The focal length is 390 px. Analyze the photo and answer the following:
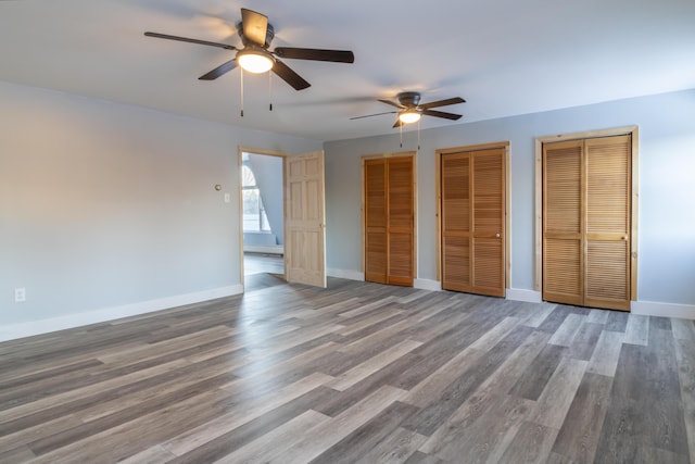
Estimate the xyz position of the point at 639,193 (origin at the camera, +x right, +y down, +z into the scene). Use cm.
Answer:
(332, -43, 442)

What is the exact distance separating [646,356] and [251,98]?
4.44 metres

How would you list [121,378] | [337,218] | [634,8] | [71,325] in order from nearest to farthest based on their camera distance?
1. [634,8]
2. [121,378]
3. [71,325]
4. [337,218]

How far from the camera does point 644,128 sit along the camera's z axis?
4371mm

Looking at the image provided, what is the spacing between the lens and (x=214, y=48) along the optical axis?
2932 millimetres

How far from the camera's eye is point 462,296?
217 inches

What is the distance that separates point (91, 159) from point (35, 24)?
1948mm

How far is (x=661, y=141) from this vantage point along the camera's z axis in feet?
14.1

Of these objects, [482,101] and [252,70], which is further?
[482,101]

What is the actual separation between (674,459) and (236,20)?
11.4ft

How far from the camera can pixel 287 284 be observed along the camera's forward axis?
6.40 meters

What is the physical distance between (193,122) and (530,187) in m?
4.54

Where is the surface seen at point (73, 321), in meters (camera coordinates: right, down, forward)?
(-2.91, 0.95, 4.12)

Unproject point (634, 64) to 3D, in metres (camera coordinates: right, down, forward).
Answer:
(2.50, -1.46, 3.38)

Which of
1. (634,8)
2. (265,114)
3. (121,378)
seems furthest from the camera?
(265,114)

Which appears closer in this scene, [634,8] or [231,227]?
[634,8]

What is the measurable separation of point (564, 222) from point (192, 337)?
4.56 m

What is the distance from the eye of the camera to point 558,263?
16.3 feet

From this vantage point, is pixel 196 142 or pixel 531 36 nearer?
pixel 531 36

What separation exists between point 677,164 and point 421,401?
4.00m

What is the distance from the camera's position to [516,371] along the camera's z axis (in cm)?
297

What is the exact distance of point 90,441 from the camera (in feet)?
6.86

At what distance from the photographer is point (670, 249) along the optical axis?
169 inches
